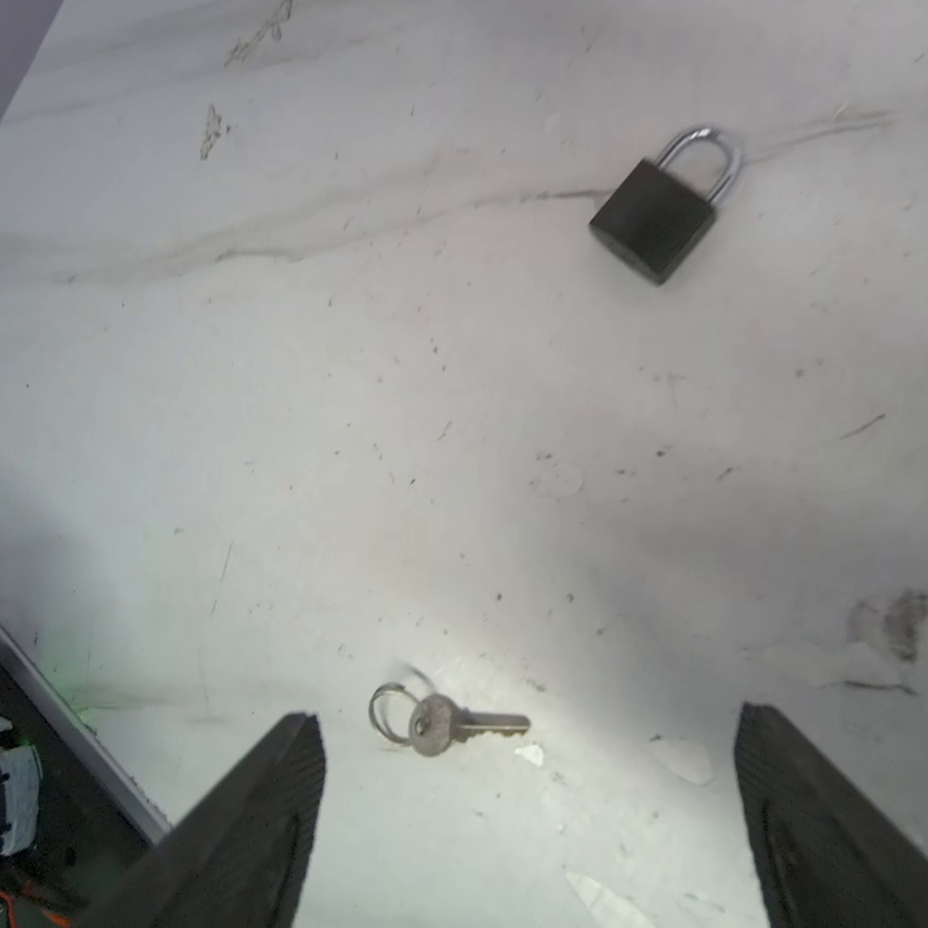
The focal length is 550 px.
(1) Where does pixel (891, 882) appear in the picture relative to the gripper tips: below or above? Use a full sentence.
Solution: In the picture, pixel (891, 882) is below the gripper tips.
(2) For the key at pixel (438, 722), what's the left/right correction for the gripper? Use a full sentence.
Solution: Lining my fingers up with the key at pixel (438, 722) takes a sideways move of 3 centimeters to the left.
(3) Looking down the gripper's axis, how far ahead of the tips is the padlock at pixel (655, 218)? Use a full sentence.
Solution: To be level with the padlock at pixel (655, 218), the gripper must still advance 13 centimeters.
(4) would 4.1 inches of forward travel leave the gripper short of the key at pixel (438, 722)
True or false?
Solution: false
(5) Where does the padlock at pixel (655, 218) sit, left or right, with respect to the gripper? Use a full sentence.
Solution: The padlock at pixel (655, 218) lies to the gripper's right.
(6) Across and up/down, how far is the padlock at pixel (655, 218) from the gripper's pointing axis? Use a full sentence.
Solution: Aligning the claw with the padlock at pixel (655, 218) in the tool frame takes 5 centimeters to the right and 6 centimeters up.
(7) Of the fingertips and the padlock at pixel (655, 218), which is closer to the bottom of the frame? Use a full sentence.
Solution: The fingertips are nearer the bottom of the frame than the padlock at pixel (655, 218).
